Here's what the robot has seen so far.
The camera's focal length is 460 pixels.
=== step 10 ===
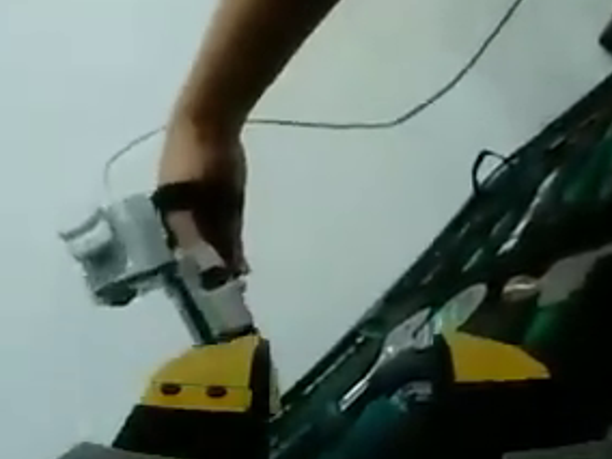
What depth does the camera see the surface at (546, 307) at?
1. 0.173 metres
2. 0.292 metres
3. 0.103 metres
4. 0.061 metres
1.
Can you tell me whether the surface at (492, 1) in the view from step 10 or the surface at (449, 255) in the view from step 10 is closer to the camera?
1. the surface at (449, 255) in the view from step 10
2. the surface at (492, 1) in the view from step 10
1.
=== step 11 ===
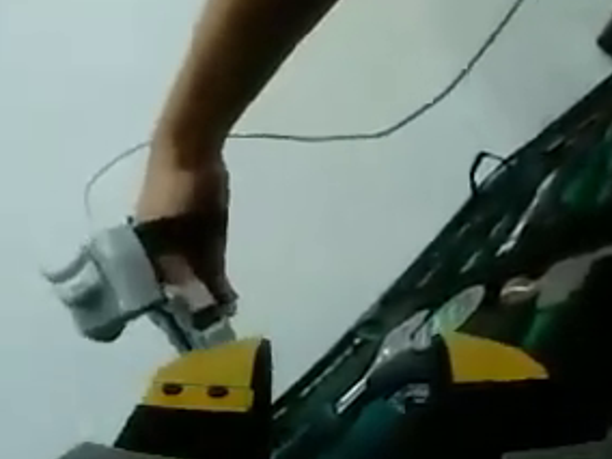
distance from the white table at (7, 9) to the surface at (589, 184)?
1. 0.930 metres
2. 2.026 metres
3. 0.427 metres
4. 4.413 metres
1.
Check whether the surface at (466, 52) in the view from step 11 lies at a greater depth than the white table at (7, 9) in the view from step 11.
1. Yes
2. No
1.
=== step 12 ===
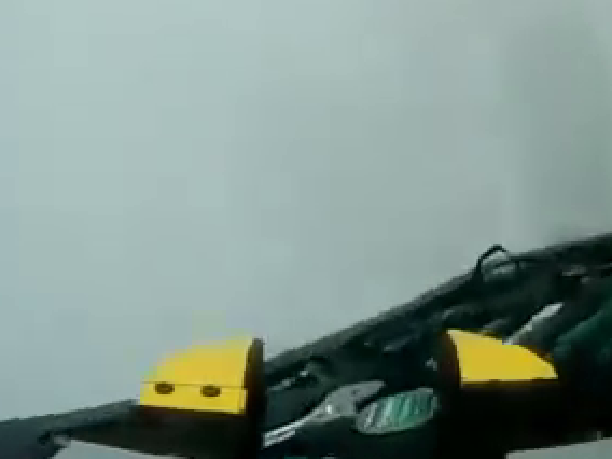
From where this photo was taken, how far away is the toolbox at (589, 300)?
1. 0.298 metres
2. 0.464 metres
1.
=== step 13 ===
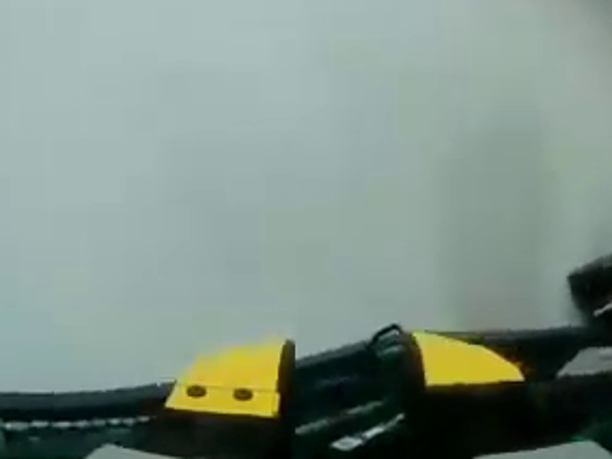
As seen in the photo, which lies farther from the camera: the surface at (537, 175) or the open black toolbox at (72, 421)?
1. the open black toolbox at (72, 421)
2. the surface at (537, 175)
2.
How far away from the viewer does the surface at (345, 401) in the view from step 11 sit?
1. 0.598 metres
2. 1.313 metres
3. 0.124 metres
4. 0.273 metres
4.
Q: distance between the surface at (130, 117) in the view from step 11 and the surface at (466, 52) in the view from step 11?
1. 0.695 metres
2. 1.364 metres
1.
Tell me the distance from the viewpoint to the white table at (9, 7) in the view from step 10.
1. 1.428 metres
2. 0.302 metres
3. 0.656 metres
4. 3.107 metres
3.
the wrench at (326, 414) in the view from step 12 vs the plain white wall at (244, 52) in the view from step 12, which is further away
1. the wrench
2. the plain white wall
2.
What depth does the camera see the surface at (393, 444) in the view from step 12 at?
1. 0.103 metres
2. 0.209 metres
2.
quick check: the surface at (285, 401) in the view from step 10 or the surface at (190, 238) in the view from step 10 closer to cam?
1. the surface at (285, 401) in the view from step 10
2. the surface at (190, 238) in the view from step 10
2.
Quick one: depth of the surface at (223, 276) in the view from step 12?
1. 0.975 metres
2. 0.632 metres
2.
